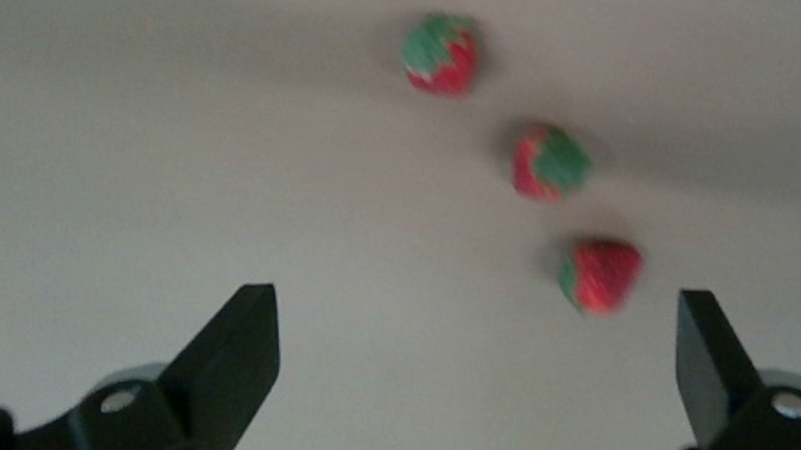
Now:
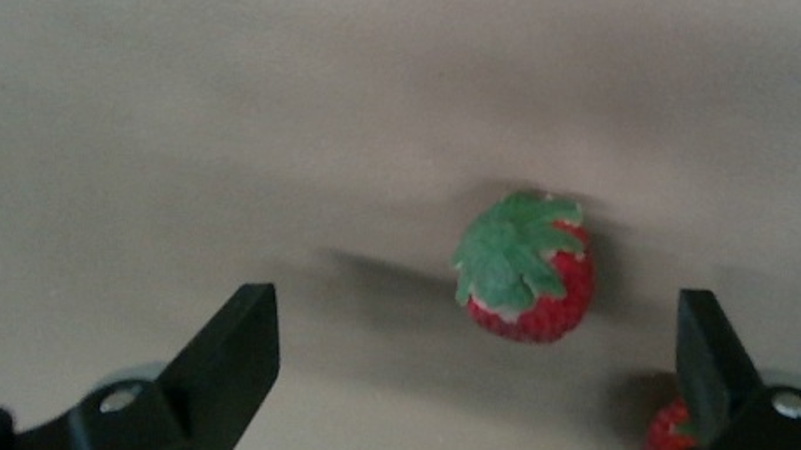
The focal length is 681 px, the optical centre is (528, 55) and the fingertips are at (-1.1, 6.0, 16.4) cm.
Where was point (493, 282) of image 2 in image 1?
[417, 59]
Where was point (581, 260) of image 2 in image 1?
[465, 48]
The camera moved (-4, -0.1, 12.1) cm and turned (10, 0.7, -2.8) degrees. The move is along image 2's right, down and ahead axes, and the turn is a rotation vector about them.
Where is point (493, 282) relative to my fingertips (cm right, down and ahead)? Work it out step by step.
In image 1: (417, 59)
Lens distortion: small
Without the rotation = (417, 59) rotated by (-10, -0.7, 2.8) degrees = (404, 174)
Disparity in y = 174 - 282 = -108 px
Pixels from centre = 174 - 55 = 119 px
Depth = (focal length × move down - pixels from centre × move ahead) / disparity = (681 × (-0.1) - 119 × 12.1) / (-108) = (-68.1 - 1439.9) / (-108) = -1508 / (-108) = 14.0 cm
Right of the camera = (x - centre x) × depth / focal length = (493 - 528) × 14.0 / 681 = -0.7 cm
Down from the camera = (y - centre y) × depth / focal length = (282 - 55) × 14.0 / 681 = 4.7 cm
Offset = (right, down, depth) - fingertips = (-0.7, 4.7, 14.0) - (-1.1, 6.0, 16.4) = (0.4, -1.3, -2.4) cm
Would the fingertips close on that exact spot? maybe
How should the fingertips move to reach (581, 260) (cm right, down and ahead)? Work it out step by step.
In image 1: (465, 48)
Lens distortion: small
Without the rotation = (465, 48) rotated by (-10, -0.7, 2.8) degrees = (453, 165)
Disparity in x = 453 - 581 = -128 px
Pixels from centre = 453 - 528 = -75 px
Depth = (focal length × move right - pixels from centre × move ahead) / disparity = (681 × (-4) - (-75) × 12.1) / (-128) = (-2724 - (-907.5)) / (-128) = -1816.5 / (-128) = 14.2 cm
Right of the camera = (x - centre x) × depth / focal length = (581 - 528) × 14.2 / 681 = 1.1 cm
Down from the camera = (y - centre y) × depth / focal length = (260 - 55) × 14.2 / 681 = 4.3 cm
Offset = (right, down, depth) - fingertips = (1.1, 4.3, 14.2) - (-1.1, 6.0, 16.4) = (2.2, -1.7, -2.2) cm
Would the fingertips close on that exact spot? no
